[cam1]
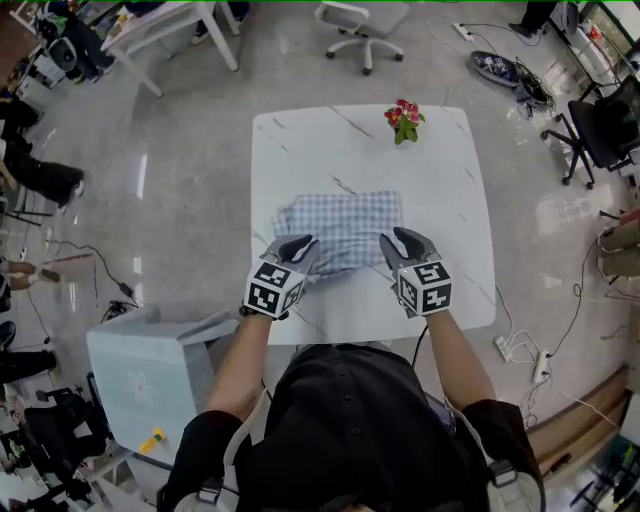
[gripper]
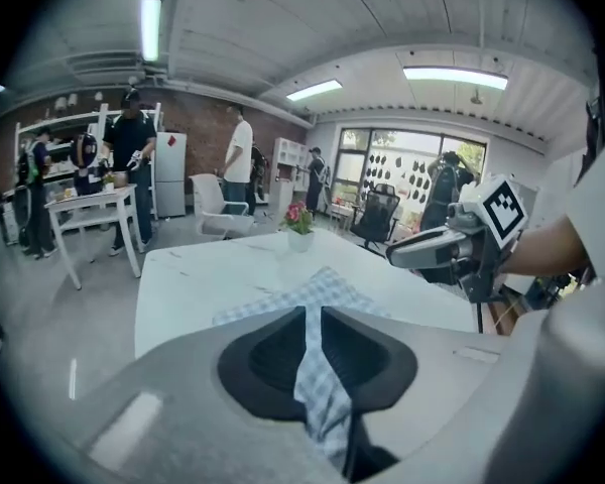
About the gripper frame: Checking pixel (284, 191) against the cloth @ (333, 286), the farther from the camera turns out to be pixel (284, 191).
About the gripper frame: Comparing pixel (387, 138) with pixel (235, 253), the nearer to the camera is pixel (235, 253).
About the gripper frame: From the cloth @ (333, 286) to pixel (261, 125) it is 14 ft.
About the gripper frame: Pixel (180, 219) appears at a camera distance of 8 ft.
